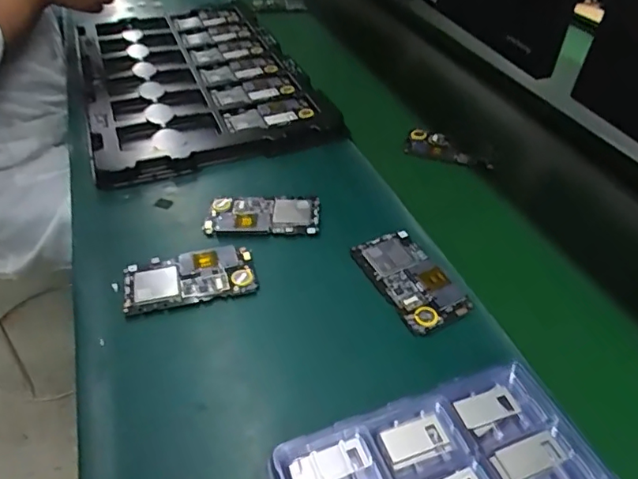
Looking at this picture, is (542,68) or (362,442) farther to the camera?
(542,68)

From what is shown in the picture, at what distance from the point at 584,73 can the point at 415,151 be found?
0.243 m

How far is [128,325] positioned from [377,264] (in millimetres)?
244

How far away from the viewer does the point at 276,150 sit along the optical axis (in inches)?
27.41

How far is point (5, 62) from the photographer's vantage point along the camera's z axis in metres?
0.808

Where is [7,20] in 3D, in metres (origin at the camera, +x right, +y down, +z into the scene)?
(-0.456, -0.321, 0.779)

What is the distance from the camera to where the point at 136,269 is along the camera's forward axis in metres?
0.533

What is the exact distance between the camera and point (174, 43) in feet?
3.186

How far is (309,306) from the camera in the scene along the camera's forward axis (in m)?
0.503

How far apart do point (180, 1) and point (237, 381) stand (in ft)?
3.192

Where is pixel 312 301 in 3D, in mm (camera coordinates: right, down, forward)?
(-6, 59, 506)

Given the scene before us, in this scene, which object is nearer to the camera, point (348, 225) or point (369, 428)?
point (369, 428)

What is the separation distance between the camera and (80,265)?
0.540 metres

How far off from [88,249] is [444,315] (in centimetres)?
36.6

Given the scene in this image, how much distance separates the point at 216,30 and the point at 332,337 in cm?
75.4

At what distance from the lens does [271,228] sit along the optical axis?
22.85 inches

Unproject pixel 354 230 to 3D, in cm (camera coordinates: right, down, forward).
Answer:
(3.8, -1.0, 57.5)

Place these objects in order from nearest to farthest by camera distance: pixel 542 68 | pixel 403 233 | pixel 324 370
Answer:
pixel 324 370 → pixel 403 233 → pixel 542 68

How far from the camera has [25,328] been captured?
1299 millimetres

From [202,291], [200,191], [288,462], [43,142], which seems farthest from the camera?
[43,142]

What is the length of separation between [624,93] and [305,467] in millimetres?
614

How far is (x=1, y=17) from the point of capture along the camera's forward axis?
776mm

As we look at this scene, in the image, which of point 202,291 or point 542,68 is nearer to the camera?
point 202,291
